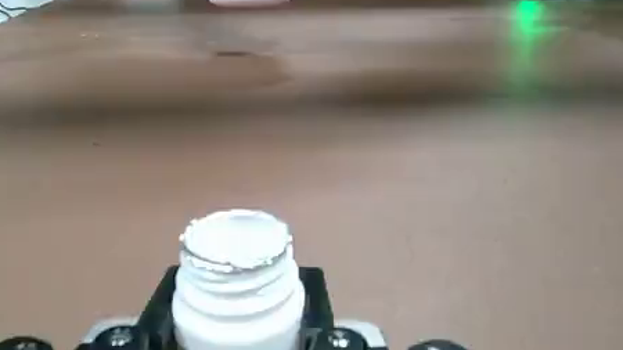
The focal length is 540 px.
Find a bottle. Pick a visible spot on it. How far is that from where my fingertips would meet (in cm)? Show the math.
Where the fingertips would meet: at (246, 293), depth ~ 15.6 cm
Bottle: at (237, 306), depth ~ 12.1 cm
Forward = object depth - fingertip depth = 12.1 - 15.6 = -3.5 cm
Right of the fingertips ~ 0.0 cm
Down from the fingertips ~ -0.8 cm
Distance = sqrt(forward**2 + right**2 + down**2) = sqrt((-3.5)**2 + 0.0**2 + (-0.8)**2) = 3.6 cm
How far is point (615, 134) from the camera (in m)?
0.388
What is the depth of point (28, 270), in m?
0.253
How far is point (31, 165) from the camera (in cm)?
36.4
